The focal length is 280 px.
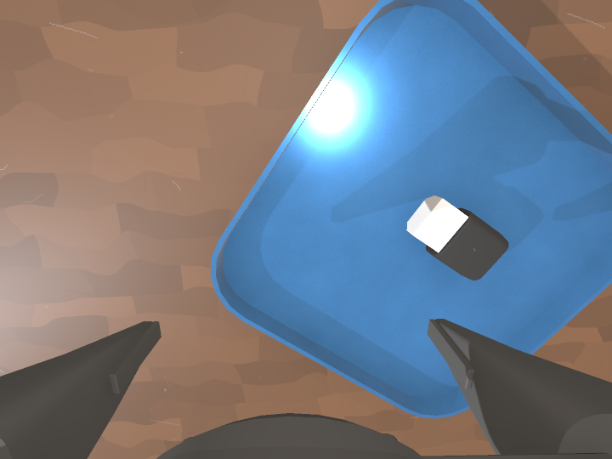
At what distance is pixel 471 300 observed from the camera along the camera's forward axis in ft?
0.54

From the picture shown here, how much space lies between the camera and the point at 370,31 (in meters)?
0.12

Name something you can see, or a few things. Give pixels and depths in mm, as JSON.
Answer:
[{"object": "tray", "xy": [376, 167], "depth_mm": 140}, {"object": "plug", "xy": [457, 237], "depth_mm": 133}]

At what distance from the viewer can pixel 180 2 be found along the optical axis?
120mm

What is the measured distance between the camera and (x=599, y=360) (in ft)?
0.60

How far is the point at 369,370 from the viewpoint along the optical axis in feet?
0.58

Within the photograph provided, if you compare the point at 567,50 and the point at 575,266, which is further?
the point at 575,266

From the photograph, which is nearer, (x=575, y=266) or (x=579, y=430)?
(x=579, y=430)

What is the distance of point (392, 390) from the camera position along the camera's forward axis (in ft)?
0.58

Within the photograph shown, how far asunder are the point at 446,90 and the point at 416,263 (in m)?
0.09

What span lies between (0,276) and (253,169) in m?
0.15

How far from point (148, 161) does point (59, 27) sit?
0.06 metres

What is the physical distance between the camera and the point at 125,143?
136 millimetres

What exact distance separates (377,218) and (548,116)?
0.09 meters

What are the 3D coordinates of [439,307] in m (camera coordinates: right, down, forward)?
(0.080, 0.046, 0.165)

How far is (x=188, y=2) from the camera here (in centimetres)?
12.0

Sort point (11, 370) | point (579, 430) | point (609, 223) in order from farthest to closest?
point (11, 370), point (609, 223), point (579, 430)

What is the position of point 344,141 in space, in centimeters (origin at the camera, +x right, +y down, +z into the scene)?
(1.9, -4.3, 13.5)
